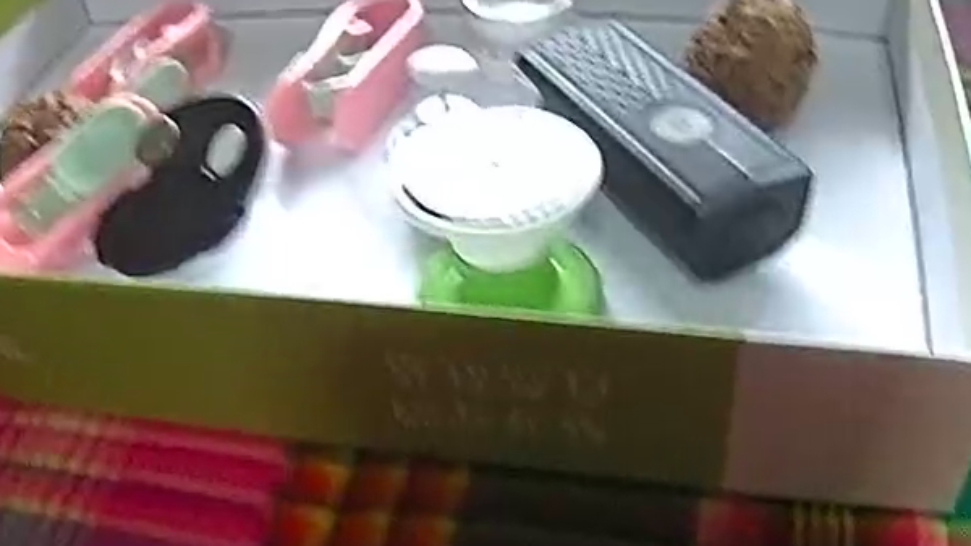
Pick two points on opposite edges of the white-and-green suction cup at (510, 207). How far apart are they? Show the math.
Real size ≈ 2.9 cm
Edge pixels: (398, 207), (581, 207)
Size in pixels = 581 - 398 = 183 px
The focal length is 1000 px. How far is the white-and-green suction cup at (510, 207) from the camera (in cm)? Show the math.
Distance = focal length × real size / size in pixels = 1000 × 2.9 / 183 = 15.8 cm
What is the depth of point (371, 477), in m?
0.159
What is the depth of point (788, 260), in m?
0.186
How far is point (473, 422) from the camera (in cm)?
15.0
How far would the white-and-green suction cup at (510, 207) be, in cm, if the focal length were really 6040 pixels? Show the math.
Distance = focal length × real size / size in pixels = 6040 × 2.9 / 183 = 95.7 cm
